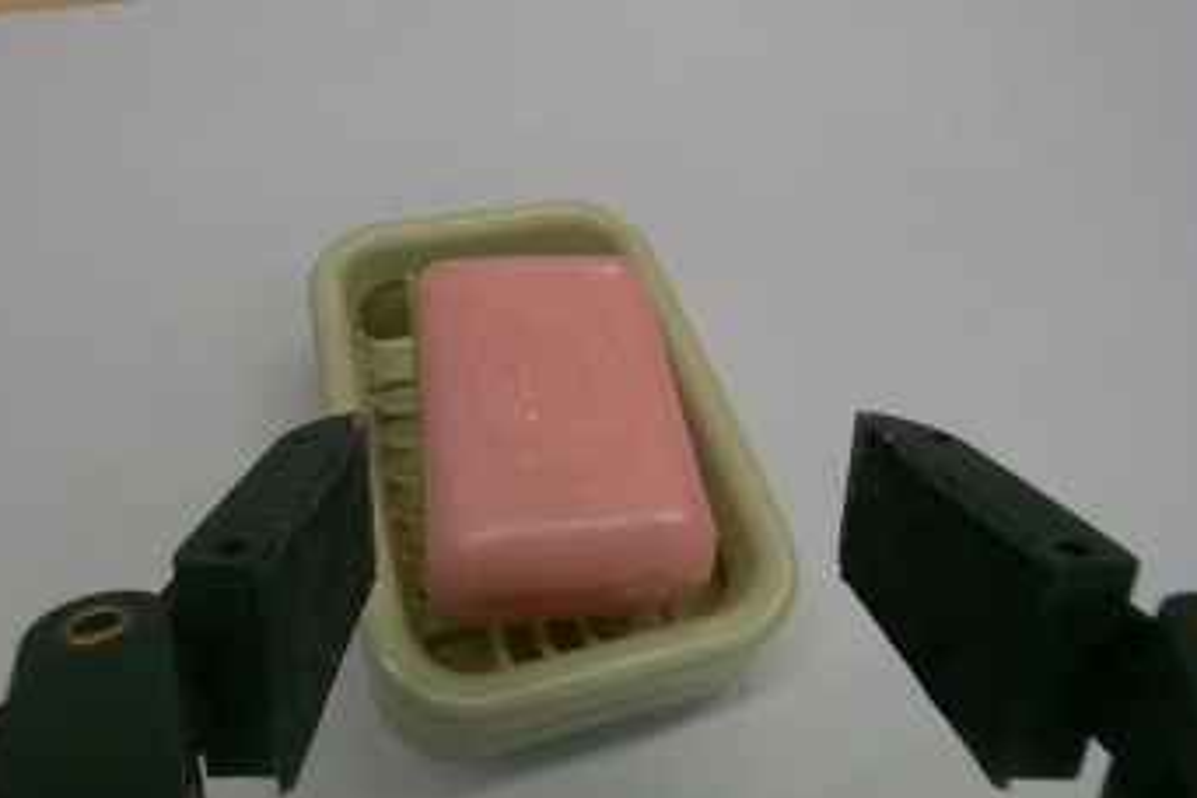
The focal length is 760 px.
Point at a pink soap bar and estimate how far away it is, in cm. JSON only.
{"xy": [554, 421], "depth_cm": 14.7}
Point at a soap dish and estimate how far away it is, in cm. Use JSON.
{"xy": [743, 603], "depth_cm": 14.3}
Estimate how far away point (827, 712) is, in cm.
16.3
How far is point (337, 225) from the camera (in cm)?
23.4
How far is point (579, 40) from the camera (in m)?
0.30
